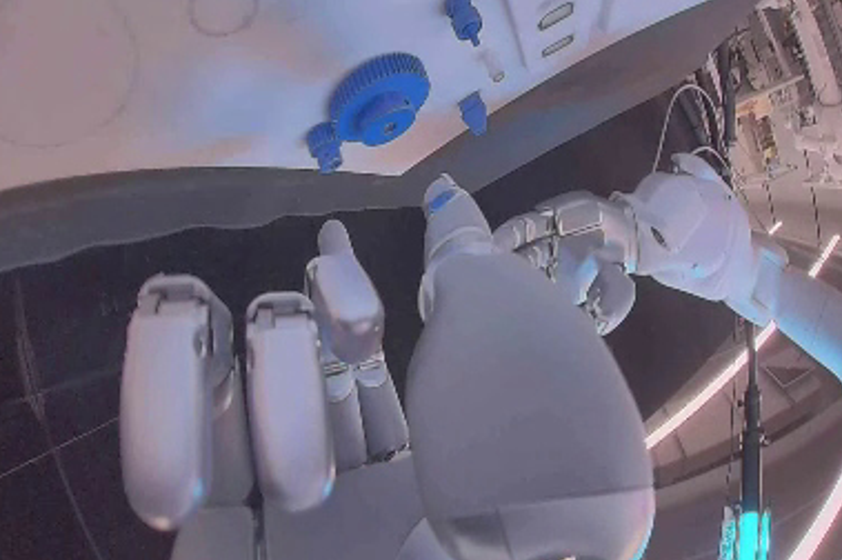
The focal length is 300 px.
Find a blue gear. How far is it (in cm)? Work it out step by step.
Pixel: (383, 98)
Edges: (341, 138), (419, 60)
Size in the image = √((419 - 341)² + (138 - 60)²) = 110 px
Actual size ≈ 5.9 cm
Depth = focal length × actual size / size in the image = 300 × 5.9 / 110 = 16.1 cm
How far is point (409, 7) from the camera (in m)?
0.12
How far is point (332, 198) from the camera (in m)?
0.32
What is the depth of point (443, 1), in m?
0.12
